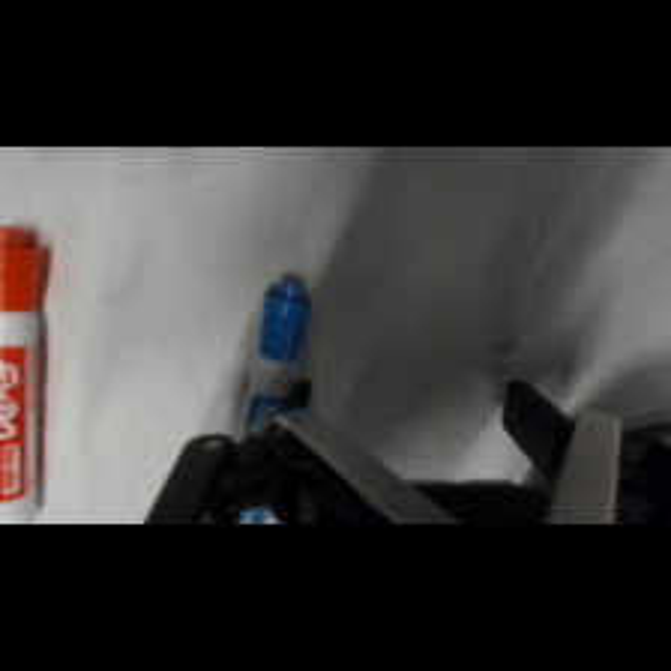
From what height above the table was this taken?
The camera is at 15.0 cm.
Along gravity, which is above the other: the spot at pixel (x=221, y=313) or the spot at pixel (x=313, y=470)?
It's the spot at pixel (x=313, y=470).
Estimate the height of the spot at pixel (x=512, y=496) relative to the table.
It's 8.3 cm up.
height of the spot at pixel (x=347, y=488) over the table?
Its height is 7.9 cm.
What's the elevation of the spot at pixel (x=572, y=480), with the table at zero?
Its height is 8.6 cm.
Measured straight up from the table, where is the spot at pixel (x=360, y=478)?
It's 7.9 cm up.
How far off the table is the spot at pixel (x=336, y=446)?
It's 6.7 cm up.
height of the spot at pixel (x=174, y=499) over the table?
It's 7.9 cm up.
